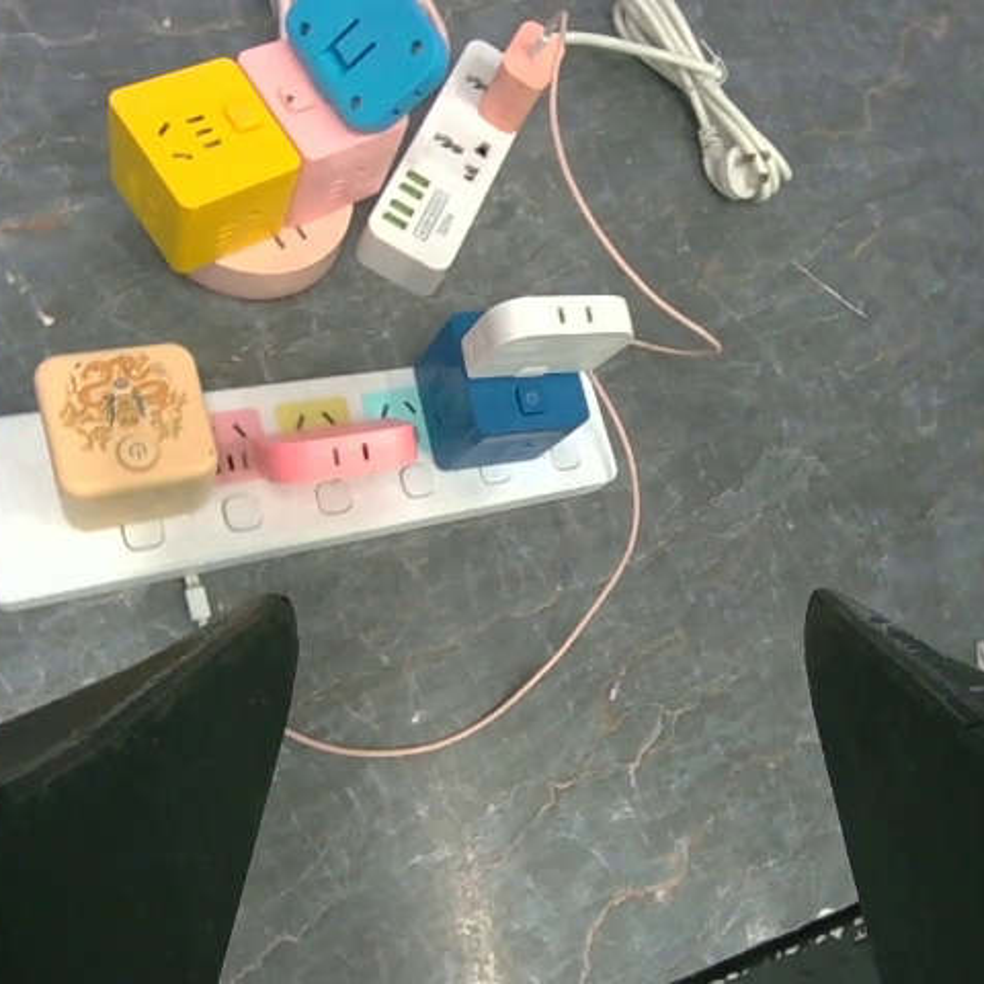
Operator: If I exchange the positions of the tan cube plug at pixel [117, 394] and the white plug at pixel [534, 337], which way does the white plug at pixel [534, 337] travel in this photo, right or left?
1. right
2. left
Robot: 2
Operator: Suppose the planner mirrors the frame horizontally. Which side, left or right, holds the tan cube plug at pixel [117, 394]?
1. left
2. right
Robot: 2
